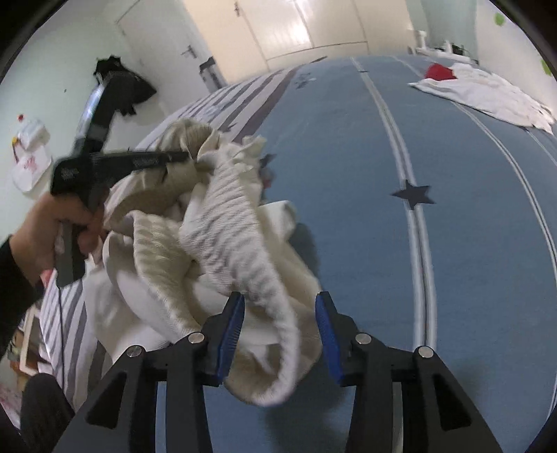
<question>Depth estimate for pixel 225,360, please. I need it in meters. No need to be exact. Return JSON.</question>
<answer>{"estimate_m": 0.08}</answer>
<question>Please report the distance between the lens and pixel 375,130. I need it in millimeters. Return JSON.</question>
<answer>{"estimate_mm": 261}</answer>
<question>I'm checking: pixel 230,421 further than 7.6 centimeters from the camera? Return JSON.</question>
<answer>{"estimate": true}</answer>
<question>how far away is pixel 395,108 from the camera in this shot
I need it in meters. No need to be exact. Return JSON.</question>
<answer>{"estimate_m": 0.28}</answer>
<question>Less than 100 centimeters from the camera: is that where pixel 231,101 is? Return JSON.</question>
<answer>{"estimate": true}</answer>
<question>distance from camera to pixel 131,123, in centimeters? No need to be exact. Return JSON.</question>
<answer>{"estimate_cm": 168}</answer>
